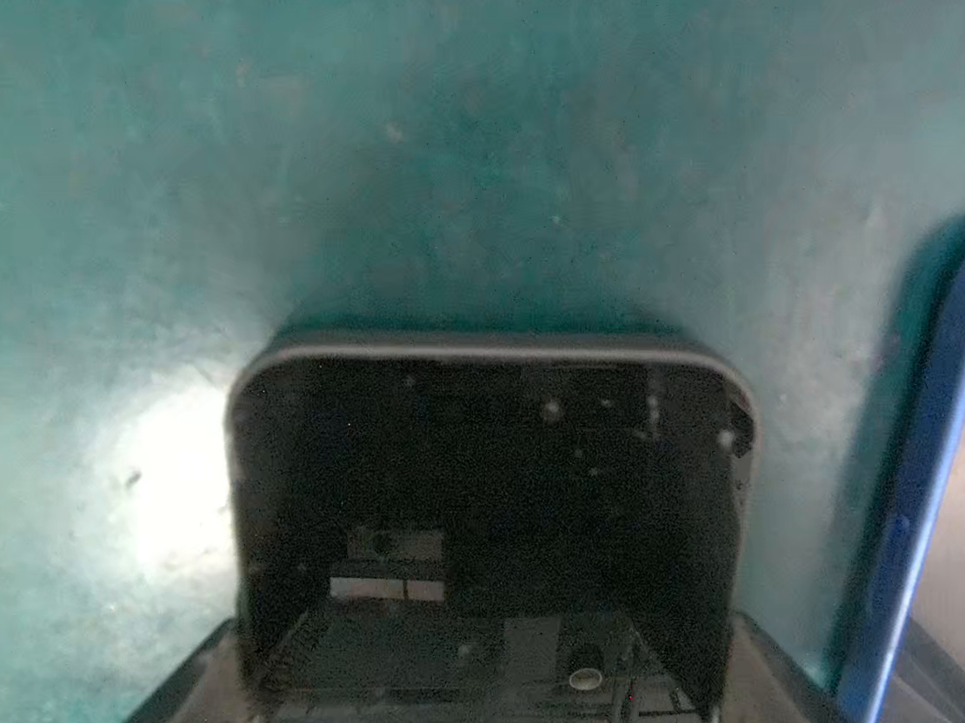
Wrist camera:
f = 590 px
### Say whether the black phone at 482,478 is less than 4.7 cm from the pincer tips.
Yep

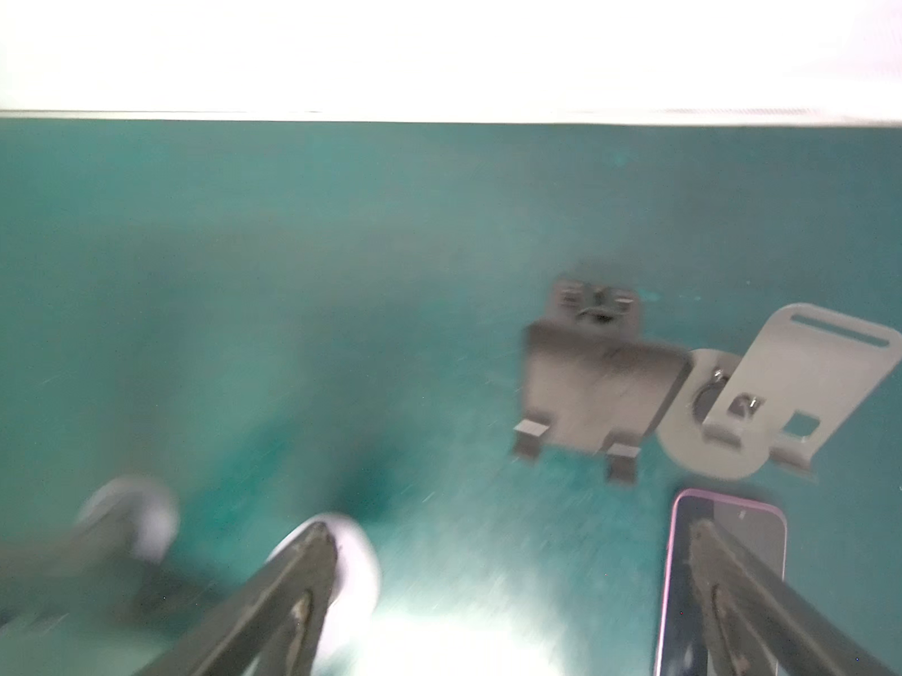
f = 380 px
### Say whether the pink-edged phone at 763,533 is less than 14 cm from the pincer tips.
Nope

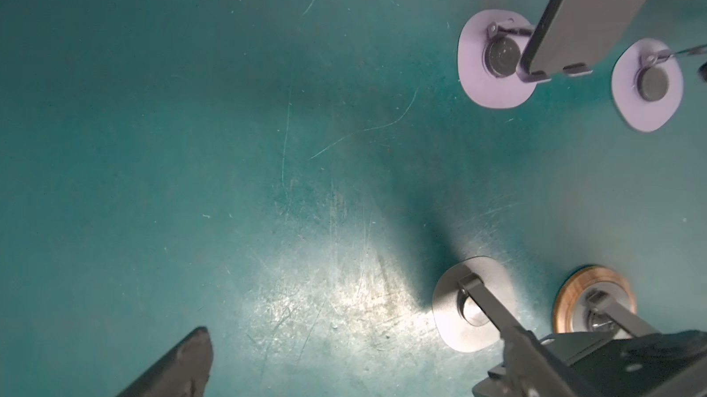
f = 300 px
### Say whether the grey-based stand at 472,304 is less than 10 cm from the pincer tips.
Nope

